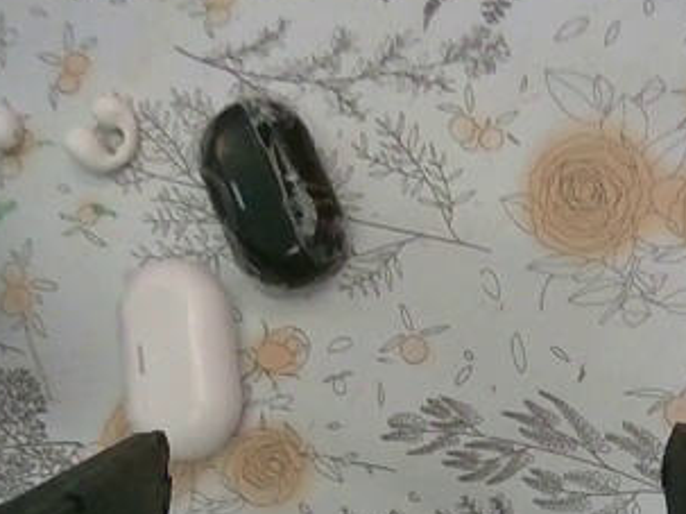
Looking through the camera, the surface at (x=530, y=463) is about 11.0 in away.
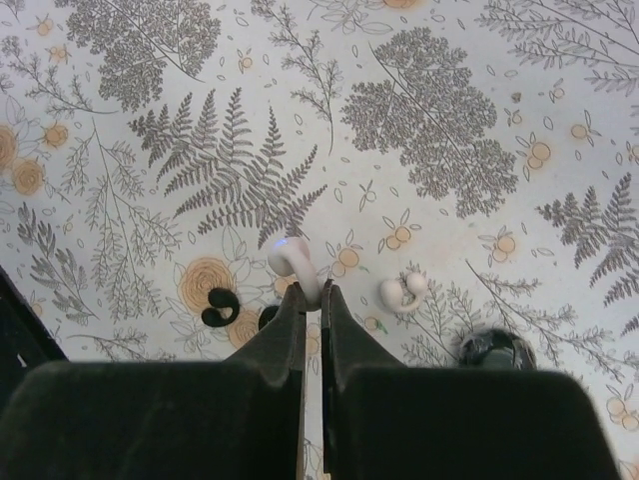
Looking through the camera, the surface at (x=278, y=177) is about 10.4 in away.
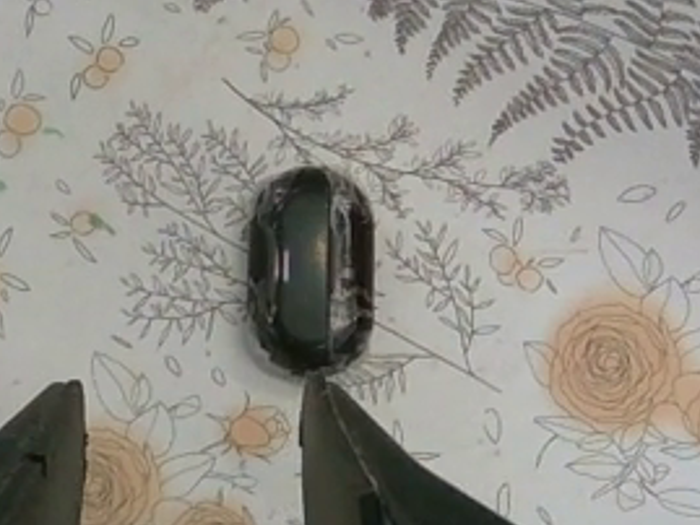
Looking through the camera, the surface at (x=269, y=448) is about 13.1 in away.
